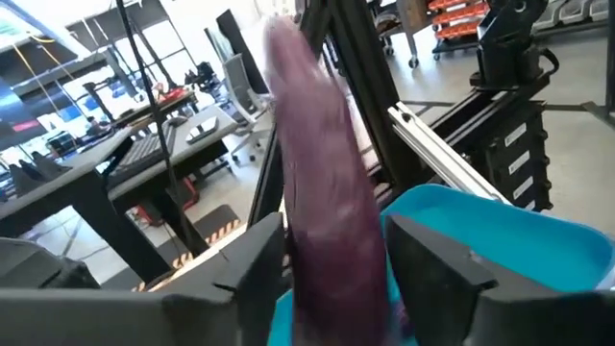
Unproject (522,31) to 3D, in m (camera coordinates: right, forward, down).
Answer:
(0.248, 0.359, -0.169)

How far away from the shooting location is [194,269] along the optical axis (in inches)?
2.55

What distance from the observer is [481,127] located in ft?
1.190

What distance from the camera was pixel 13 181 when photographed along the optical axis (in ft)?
2.279

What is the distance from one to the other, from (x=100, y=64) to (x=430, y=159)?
3.722 meters

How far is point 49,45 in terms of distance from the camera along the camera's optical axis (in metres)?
3.140

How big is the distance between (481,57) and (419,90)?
242.5cm

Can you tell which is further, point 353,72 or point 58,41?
point 58,41

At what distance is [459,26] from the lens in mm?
2947

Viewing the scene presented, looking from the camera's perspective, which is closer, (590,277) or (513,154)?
(590,277)

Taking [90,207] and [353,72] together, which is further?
[90,207]

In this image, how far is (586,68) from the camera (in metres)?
2.098

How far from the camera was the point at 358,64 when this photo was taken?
28.4 cm

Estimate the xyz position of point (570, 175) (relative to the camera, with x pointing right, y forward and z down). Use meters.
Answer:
(1.180, 1.394, -0.003)

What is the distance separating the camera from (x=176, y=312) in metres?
0.035

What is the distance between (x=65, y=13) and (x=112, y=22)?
0.410m

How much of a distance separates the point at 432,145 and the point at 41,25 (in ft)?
13.717
